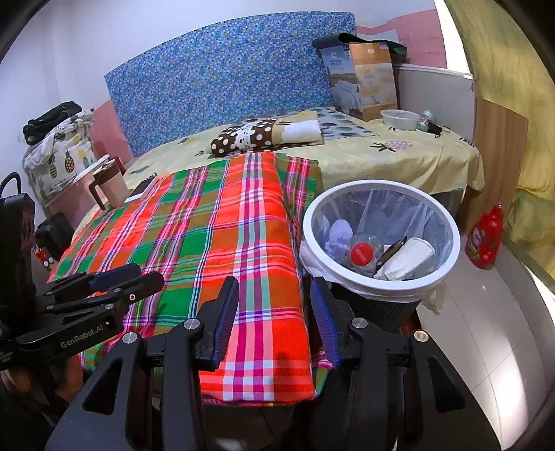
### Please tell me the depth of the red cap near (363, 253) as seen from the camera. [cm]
About 25.6 centimetres.

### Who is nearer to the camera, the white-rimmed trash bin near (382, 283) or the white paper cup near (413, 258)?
The white-rimmed trash bin.

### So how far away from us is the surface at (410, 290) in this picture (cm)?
About 18.4 centimetres.

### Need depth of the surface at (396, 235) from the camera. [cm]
About 36.8 centimetres.

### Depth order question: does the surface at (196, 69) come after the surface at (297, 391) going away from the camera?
Yes.

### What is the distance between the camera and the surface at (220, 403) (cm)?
About 13.8 centimetres.

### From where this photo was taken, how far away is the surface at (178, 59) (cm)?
About 102.2 centimetres.

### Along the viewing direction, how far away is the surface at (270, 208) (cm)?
About 34.5 centimetres.

